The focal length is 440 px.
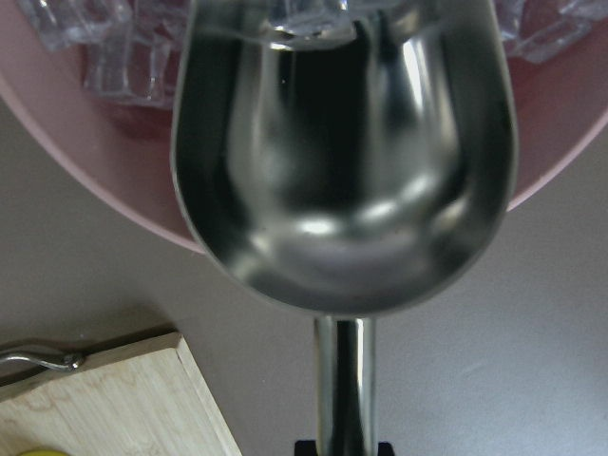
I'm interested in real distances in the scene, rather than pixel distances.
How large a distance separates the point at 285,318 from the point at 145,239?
0.311 feet

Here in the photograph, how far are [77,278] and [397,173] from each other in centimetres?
20.4

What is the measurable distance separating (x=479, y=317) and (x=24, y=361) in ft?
0.935

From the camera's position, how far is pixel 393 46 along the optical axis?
0.423 ft

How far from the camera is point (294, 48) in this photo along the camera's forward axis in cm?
13.0

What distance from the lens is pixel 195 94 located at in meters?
0.122

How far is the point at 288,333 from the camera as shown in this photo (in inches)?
10.85

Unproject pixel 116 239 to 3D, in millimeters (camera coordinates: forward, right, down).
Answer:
(243, -104, 7)

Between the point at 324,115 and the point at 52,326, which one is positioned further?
the point at 52,326

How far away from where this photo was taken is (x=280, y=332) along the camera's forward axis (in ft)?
0.901

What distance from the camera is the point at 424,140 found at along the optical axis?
0.419 ft

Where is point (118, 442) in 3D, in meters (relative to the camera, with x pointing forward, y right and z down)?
(0.279, -0.119, 0.137)

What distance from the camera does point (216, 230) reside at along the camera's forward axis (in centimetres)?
12.1

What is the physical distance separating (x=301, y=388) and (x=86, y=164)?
211 mm

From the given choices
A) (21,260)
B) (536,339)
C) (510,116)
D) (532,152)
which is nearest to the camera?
(510,116)

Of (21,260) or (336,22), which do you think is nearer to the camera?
(336,22)

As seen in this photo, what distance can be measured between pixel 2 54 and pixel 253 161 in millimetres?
73

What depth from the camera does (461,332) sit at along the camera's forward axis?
0.286m

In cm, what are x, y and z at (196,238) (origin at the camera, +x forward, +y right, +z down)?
(12.0, -3.0, 0.3)

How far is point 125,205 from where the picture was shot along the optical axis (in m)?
0.142

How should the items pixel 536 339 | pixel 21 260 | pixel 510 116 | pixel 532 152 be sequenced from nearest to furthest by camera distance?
pixel 510 116, pixel 532 152, pixel 21 260, pixel 536 339

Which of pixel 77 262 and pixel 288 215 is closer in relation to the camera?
pixel 288 215

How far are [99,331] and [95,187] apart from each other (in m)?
0.158
